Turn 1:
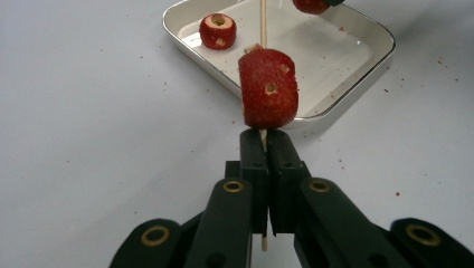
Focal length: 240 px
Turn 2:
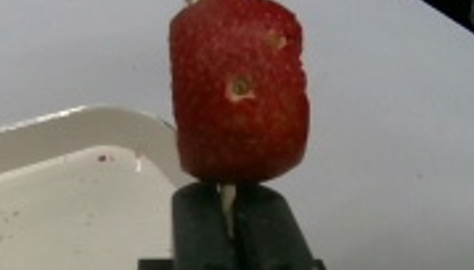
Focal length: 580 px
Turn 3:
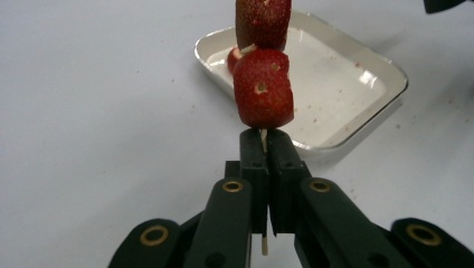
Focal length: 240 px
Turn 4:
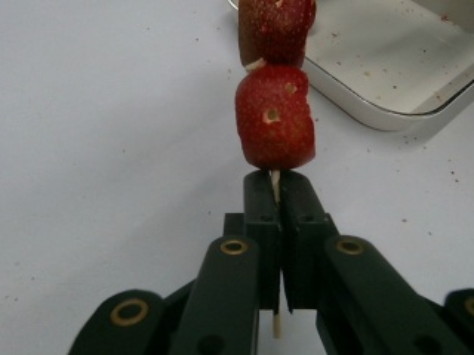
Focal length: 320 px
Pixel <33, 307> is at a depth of 112 mm.
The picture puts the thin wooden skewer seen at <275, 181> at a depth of 90 mm.
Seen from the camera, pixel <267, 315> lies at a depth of 112 mm.
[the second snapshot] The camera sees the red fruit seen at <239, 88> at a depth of 76 mm.
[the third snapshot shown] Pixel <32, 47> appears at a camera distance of 214 mm.
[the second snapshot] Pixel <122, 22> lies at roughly 346 mm from the camera.
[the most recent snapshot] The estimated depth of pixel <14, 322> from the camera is 108 mm.
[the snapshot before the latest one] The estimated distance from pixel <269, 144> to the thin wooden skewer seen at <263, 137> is 5 mm.
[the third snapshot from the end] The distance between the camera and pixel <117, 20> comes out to 346 mm.
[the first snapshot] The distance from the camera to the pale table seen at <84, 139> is 144 mm.
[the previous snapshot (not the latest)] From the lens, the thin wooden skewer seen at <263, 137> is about 87 mm away.
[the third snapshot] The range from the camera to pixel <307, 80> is 220 mm.
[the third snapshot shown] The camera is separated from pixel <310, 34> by 269 mm.
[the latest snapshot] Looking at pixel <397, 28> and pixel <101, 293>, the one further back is pixel <397, 28>.
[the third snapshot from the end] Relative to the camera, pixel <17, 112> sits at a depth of 256 mm.
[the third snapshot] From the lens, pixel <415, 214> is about 154 mm away.
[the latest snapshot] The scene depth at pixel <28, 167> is 142 mm.
